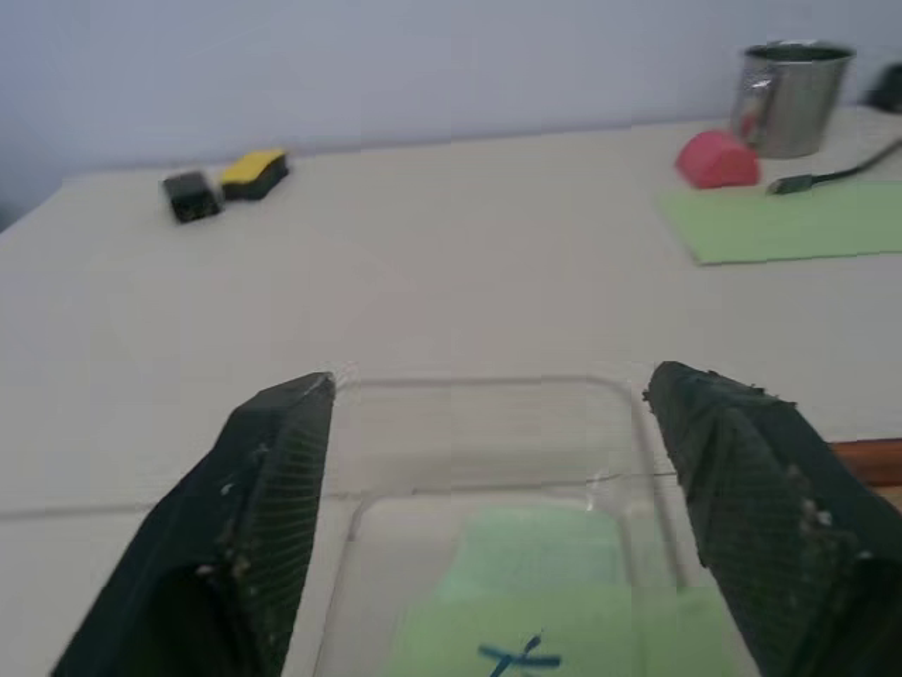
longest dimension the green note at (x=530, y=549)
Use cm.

approximately 5.5 centimeters

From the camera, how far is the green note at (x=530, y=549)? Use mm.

approximately 187 millimeters

